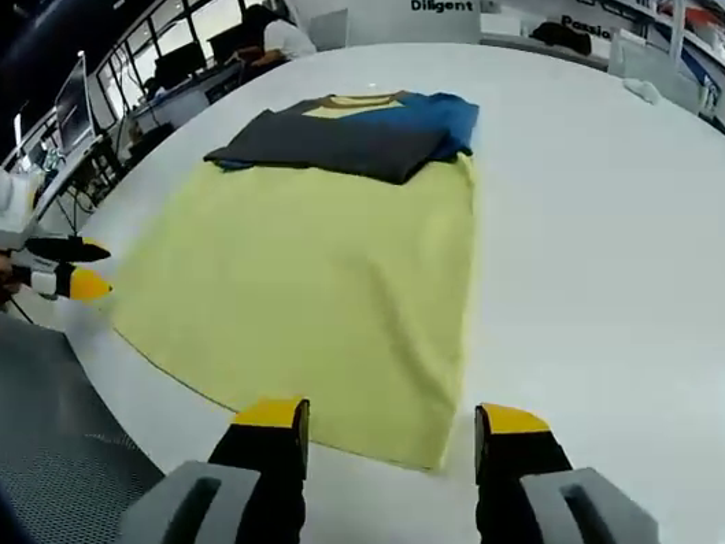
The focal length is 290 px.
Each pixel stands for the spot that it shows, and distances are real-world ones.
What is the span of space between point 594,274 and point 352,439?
0.574ft

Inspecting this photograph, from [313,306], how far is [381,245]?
0.196 feet

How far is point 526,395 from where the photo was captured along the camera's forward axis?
114mm

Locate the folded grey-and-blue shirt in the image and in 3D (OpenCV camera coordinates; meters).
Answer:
(340, 133), at (-0.027, -0.157, 0.302)

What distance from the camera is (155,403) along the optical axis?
0.474 ft

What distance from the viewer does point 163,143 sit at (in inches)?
21.74

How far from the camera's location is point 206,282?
0.201 m

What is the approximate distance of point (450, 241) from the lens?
0.181m

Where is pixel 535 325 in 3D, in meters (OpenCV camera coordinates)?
(0.094, 0.030, 0.136)

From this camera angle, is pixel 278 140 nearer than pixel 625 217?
No

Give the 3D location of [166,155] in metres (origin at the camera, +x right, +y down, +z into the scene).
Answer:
(-0.409, -0.238, 0.461)

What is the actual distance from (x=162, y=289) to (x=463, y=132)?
31.6 centimetres

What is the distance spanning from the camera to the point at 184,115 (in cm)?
173.8

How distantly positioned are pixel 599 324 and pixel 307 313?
0.175 metres

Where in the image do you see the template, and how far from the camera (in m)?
(313, 273), 0.186 m

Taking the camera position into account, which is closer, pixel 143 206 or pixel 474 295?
pixel 474 295

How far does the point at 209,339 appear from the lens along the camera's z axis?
169mm

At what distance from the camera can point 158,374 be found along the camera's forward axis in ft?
0.519

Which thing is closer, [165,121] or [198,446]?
[198,446]
